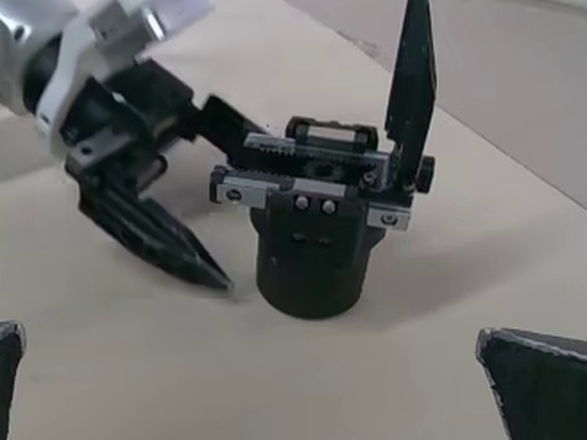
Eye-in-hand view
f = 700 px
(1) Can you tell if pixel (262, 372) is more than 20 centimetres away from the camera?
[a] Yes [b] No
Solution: a
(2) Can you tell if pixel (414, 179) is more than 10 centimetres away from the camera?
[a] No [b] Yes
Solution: b
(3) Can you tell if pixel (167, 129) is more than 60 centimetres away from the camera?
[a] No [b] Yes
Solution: a
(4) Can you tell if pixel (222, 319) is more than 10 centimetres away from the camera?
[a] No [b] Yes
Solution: b
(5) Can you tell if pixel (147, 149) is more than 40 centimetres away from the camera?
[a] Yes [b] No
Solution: b
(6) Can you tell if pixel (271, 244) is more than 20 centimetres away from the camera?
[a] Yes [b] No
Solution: a
